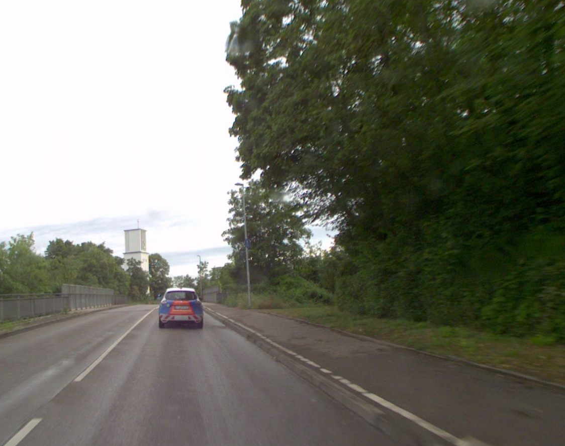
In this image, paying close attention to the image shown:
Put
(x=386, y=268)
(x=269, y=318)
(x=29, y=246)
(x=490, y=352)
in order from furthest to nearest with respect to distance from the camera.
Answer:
(x=29, y=246) > (x=269, y=318) > (x=386, y=268) > (x=490, y=352)

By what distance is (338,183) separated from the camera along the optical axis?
52.5ft

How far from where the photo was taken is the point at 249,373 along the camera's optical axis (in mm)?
8351

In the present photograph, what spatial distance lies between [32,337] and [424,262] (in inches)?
445

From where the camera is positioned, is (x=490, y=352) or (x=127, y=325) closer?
(x=490, y=352)

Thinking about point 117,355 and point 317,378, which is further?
point 117,355

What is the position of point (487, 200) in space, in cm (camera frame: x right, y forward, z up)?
(417, 1197, 38)

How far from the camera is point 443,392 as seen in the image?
6.41 meters

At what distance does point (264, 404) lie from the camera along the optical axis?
627 centimetres

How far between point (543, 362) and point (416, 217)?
6.46 meters

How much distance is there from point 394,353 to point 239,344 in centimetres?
440

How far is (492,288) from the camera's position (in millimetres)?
11164

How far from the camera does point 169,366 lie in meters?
8.82

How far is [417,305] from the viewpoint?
14.1m

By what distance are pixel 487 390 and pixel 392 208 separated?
7781 mm

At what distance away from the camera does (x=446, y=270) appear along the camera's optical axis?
12529 mm

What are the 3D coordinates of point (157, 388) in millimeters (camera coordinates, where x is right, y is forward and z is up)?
(-1846, 6765, -2402)

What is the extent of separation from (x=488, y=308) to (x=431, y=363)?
310 centimetres

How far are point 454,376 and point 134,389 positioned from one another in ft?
14.8

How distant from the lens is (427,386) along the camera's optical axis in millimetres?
6642

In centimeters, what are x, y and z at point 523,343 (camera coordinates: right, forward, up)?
(397, 942, -212)

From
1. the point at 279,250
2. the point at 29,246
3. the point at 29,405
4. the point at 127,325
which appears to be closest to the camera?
the point at 29,405

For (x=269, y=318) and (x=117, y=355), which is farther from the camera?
(x=269, y=318)
